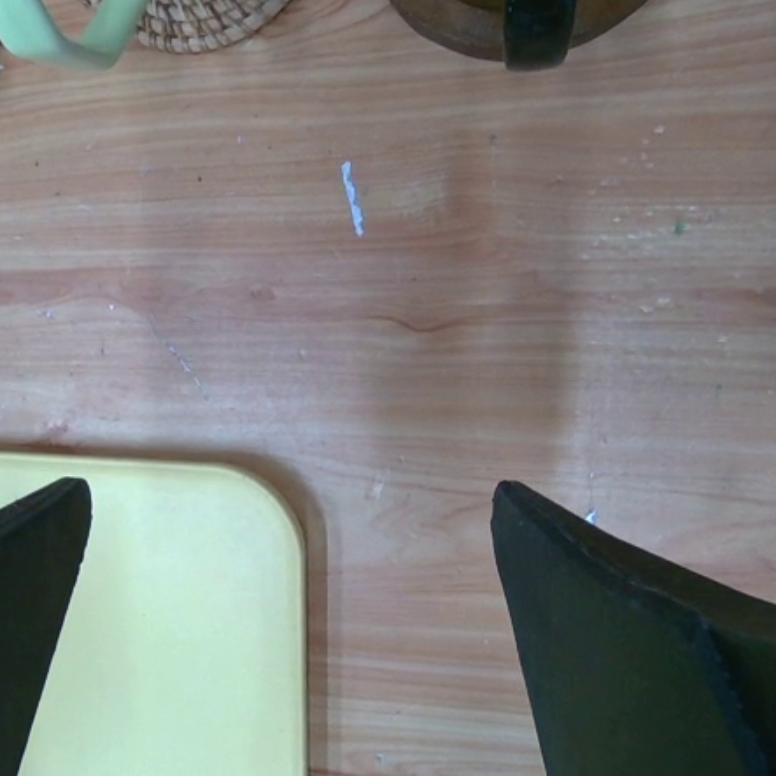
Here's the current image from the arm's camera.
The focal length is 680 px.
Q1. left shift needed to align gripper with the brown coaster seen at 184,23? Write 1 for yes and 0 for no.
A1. 1

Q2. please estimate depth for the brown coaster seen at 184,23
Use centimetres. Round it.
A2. 24 cm

